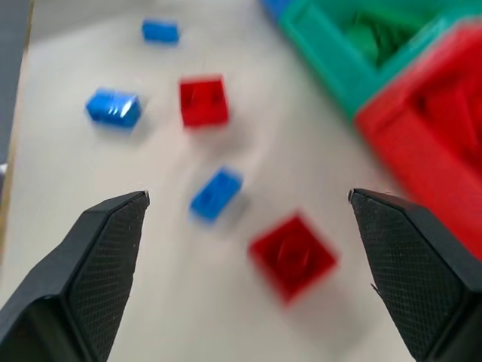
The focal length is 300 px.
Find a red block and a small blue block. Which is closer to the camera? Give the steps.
Red block: at (290, 256), depth ≈ 14.0 cm
Small blue block: at (216, 194), depth ≈ 17.0 cm
Depths: 14.0 < 17.0
Closer to the camera: red block
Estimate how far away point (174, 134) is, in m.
0.214
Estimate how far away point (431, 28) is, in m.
0.160
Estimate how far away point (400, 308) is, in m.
0.075
